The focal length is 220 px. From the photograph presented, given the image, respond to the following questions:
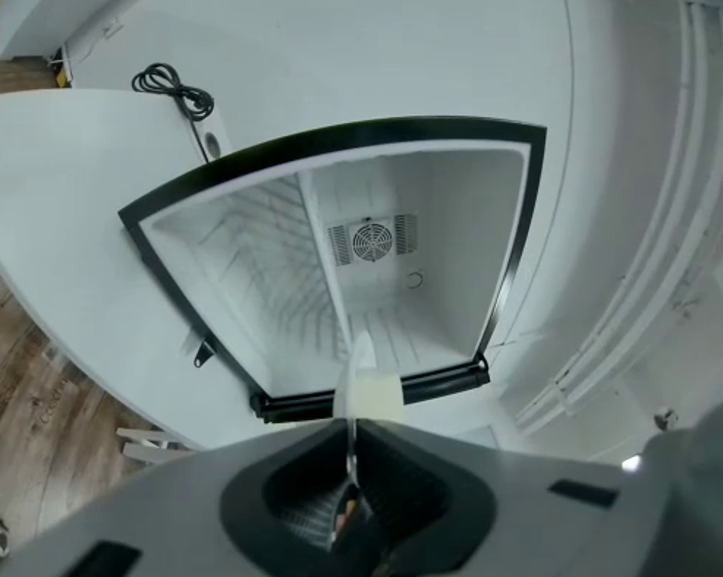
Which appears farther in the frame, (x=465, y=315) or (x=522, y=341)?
(x=522, y=341)

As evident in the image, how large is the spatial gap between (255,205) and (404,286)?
0.366 m

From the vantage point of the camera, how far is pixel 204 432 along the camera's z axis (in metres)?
0.235

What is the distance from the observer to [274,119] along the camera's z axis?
0.511m

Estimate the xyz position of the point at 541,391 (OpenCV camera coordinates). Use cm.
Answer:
(186.4, 101.3, 176.3)

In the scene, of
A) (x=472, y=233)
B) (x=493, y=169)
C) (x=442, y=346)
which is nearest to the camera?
(x=493, y=169)

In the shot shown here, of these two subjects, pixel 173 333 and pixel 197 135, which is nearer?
pixel 173 333

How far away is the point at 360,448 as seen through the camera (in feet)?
0.308

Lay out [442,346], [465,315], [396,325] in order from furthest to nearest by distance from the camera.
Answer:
[396,325], [442,346], [465,315]

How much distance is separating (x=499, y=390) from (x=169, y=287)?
3062 millimetres

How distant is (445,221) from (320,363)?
370 mm

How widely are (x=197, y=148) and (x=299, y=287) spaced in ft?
1.200

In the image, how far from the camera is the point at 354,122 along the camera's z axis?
0.532 feet

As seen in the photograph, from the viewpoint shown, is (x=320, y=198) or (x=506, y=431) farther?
(x=506, y=431)

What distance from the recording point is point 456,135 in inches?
6.86

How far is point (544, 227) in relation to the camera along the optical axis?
1.034m

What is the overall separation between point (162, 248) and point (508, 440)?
3.294 m

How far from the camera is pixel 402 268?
0.504 meters

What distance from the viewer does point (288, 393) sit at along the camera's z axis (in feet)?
1.280

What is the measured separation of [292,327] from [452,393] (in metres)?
0.388

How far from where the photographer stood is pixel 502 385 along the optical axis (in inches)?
87.17

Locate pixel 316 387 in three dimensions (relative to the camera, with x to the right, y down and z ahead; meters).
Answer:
(-0.087, 0.190, 0.393)

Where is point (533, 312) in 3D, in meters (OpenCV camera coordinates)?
(1.319, 0.160, 1.460)
